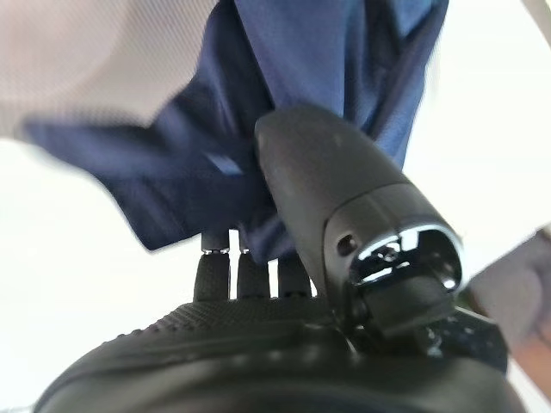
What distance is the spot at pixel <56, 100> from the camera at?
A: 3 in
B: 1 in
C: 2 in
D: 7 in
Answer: D
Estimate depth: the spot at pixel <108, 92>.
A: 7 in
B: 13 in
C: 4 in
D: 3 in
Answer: A
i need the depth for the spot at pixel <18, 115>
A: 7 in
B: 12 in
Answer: A
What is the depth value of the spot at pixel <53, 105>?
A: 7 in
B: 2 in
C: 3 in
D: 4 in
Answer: A
